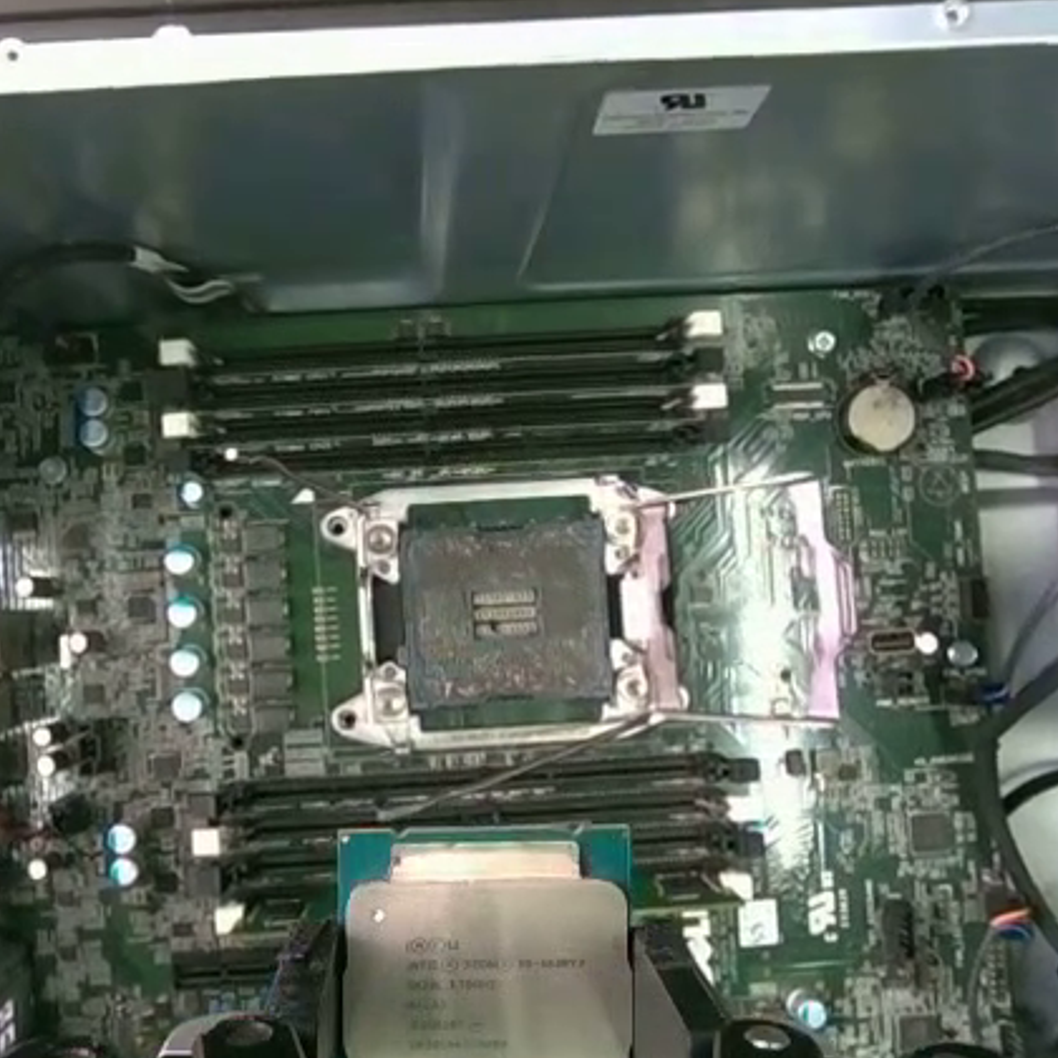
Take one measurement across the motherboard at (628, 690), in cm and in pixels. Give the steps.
Actual span ≈ 28.3 cm
Edges: (17, 713), (984, 678)
Span in pixels = √((984 − 17)² + (713 − 678)²) = 968 px
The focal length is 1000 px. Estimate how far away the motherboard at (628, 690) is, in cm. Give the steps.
Distance from the camera = focal length × actual span / span in pixels = 1000 × 28.3 / 968 = 29.2 cm
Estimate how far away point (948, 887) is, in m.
0.292
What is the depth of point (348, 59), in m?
0.144
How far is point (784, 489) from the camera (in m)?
0.292
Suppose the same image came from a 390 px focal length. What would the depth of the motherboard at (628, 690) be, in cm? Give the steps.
Distance from the camera = focal length × actual span / span in pixels = 390 × 28.3 / 968 = 11.4 cm
